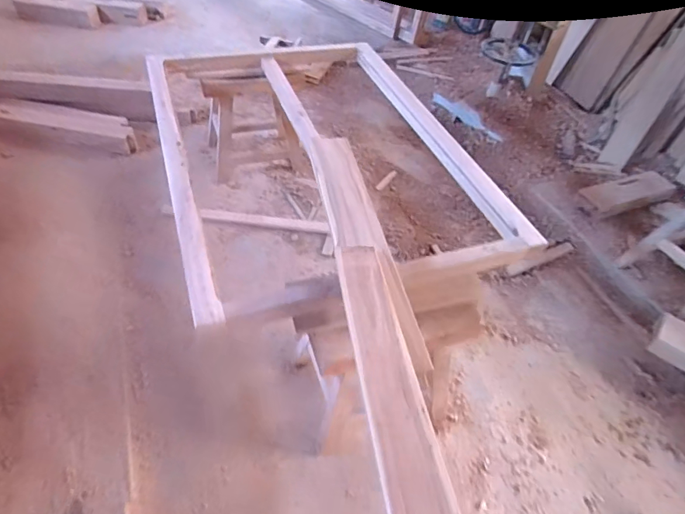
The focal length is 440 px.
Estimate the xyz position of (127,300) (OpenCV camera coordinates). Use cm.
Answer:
(-82.3, 16.6, 169.6)

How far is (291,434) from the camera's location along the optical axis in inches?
55.33

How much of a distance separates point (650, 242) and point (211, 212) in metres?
1.833

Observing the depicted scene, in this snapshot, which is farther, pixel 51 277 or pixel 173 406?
pixel 51 277

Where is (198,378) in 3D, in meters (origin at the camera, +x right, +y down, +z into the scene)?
(-0.481, 0.405, 1.481)

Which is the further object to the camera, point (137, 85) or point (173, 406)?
point (137, 85)

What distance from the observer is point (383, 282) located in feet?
3.325

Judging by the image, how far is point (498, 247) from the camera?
1209mm

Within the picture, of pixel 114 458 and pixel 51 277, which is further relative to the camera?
pixel 51 277

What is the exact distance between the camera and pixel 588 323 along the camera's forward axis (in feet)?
5.708

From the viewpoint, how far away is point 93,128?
2342 millimetres

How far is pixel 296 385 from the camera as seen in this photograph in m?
1.480

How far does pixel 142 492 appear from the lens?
4.111 ft

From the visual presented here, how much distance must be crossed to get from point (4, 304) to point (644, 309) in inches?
95.48

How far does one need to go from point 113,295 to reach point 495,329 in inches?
58.76

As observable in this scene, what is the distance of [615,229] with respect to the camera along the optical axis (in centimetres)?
195.7

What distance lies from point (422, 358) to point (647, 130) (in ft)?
6.820

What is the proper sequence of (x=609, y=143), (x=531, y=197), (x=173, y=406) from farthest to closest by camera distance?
(x=609, y=143) → (x=531, y=197) → (x=173, y=406)

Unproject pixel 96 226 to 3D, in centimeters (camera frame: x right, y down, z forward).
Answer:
(-108.7, -13.6, 196.2)

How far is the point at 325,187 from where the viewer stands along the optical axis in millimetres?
1269

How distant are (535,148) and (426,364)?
6.314 feet

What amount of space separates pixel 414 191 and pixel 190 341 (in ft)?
4.076

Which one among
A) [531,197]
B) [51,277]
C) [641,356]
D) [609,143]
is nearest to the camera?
[641,356]
